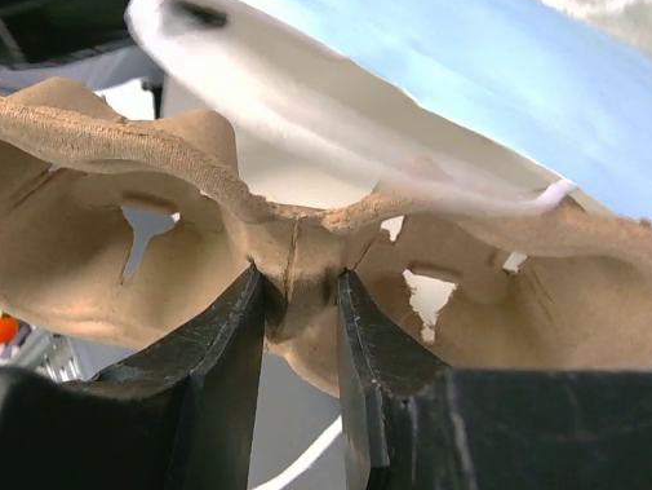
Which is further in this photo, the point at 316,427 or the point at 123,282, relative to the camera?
the point at 316,427

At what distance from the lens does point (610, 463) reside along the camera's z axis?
31 millimetres

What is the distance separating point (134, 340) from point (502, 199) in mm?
132

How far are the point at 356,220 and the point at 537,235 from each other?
1.61 inches

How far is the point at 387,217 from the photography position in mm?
119

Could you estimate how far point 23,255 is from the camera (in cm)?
16.6

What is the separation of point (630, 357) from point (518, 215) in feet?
0.218

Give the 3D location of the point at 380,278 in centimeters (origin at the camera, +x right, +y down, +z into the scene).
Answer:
(1.9, 1.1, 17.7)

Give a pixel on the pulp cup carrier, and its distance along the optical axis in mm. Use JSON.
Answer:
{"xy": [76, 157], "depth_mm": 110}

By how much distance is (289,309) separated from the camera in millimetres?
143

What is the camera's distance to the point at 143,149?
0.349 feet

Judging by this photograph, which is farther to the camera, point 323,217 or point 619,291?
point 619,291

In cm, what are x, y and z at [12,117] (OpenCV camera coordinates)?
(-6.8, -2.8, 10.7)

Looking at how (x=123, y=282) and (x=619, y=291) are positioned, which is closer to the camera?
(x=619, y=291)

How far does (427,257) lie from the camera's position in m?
0.182

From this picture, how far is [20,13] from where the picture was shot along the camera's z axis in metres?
0.178

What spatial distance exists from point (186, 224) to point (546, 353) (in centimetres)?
13.4

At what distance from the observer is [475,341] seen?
18.2cm
